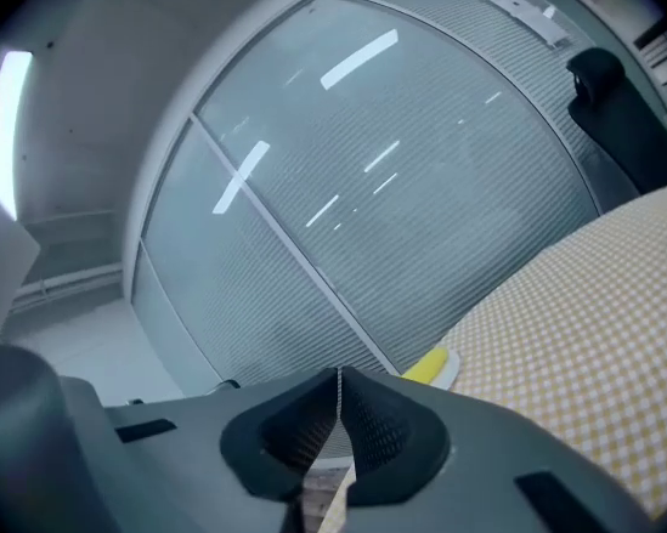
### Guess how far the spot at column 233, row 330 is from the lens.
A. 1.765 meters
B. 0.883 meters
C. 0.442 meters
B.

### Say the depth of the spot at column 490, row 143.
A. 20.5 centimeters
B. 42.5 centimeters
B.

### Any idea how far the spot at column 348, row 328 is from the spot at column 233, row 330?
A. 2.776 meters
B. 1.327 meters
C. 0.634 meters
C.

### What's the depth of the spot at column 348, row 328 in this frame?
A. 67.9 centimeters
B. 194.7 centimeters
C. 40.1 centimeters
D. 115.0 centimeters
A.

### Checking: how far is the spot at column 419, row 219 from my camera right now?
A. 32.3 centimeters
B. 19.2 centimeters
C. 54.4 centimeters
C.

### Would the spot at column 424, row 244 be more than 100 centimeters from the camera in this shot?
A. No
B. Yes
A.

